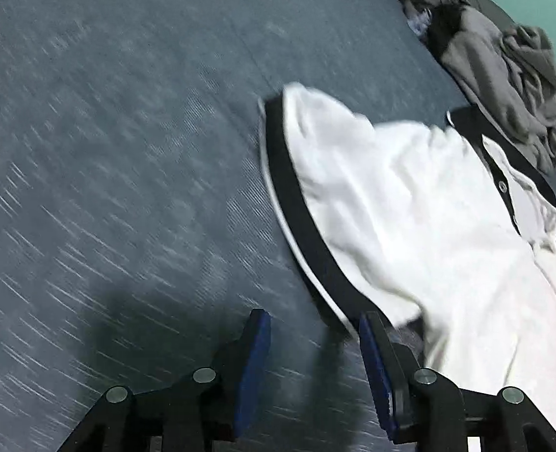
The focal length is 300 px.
what is distance of the spot at column 520, row 91 to the camera
In inches, please. No need to be exact. Digits only.
14

Between the spot at column 369, row 187 and the spot at column 255, row 241, which is nearer the lens?
spot at column 255, row 241

Depth check: which is nearer the camera, the spot at column 510, row 336 or the spot at column 208, row 381?
spot at column 208, row 381

Along the viewing direction, how far away is the spot at column 370, row 131, in inches? No need to be exact. Digits only.
7

what is distance between the spot at column 520, row 91 and the spot at column 370, row 131
In inches, please. No need to be exact. Digits only.
17

